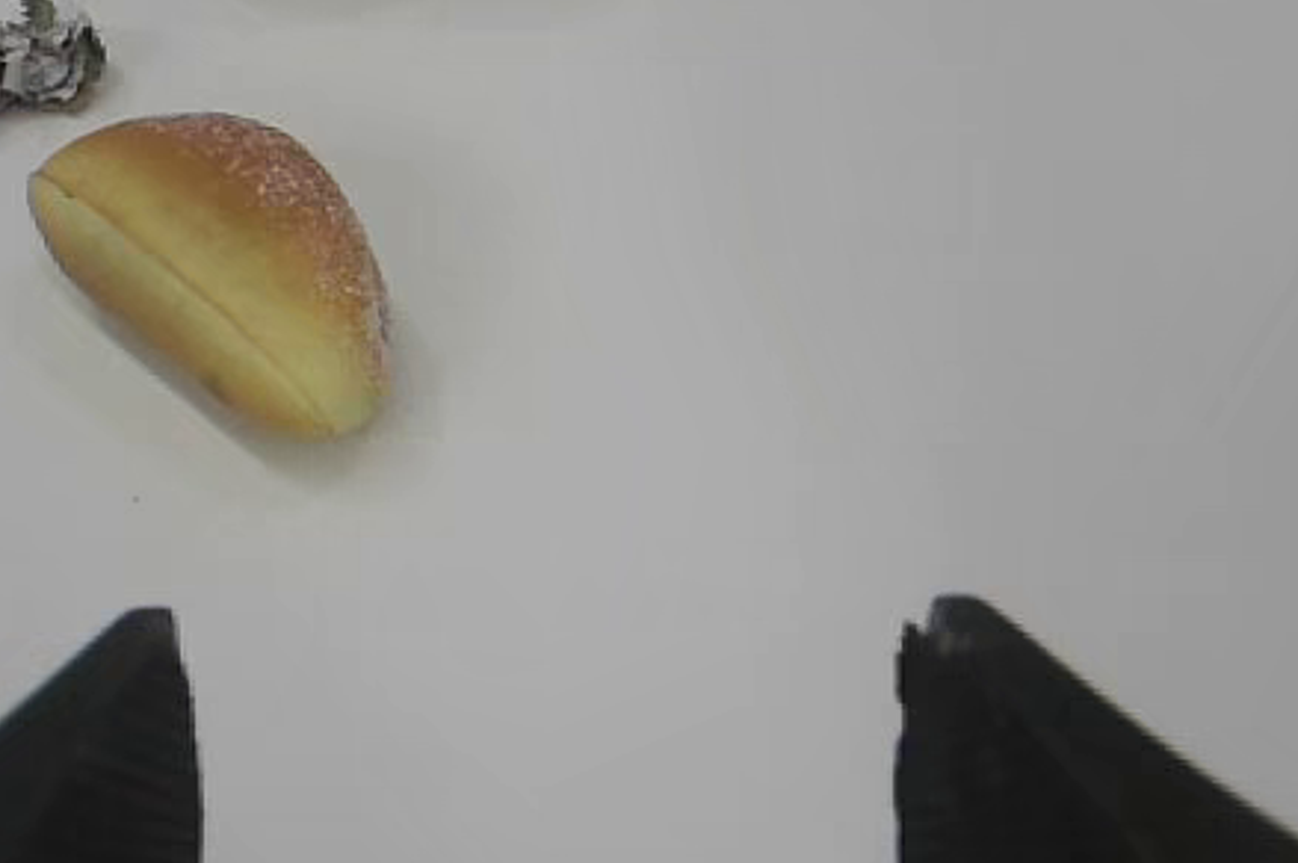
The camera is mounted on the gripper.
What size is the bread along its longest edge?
around 10.3 cm
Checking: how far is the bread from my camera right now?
Approximately 36.1 cm.
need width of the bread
Looks like 6.6 cm.
